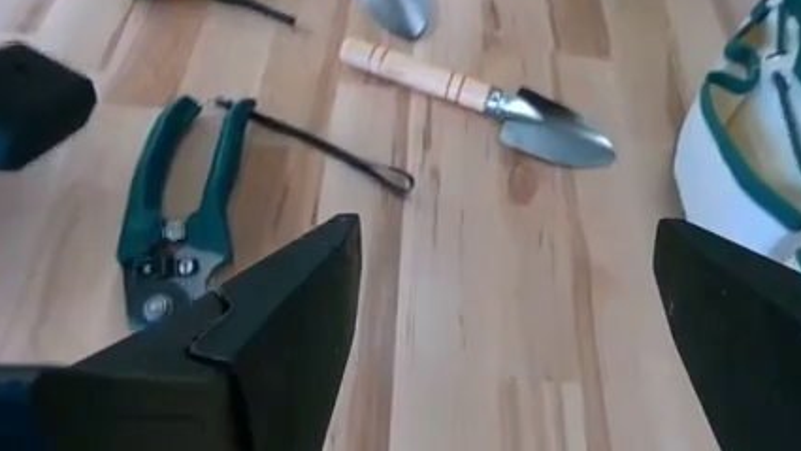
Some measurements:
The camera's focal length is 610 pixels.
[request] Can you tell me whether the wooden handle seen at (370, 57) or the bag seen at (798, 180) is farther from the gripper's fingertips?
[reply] the wooden handle
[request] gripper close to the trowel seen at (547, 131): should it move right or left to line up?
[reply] right
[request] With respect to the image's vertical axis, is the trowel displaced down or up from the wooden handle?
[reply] down
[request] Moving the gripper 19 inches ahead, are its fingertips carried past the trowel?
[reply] yep
